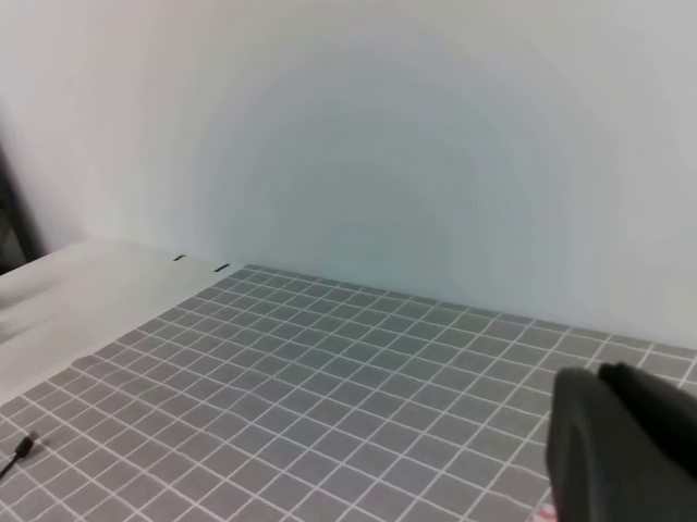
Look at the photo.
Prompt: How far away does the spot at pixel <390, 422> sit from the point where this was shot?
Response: 0.71 metres

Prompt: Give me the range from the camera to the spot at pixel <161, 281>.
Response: 1.21 metres

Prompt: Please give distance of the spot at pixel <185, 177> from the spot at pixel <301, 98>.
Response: 0.35 metres

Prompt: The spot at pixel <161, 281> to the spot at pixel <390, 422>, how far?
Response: 0.64 metres

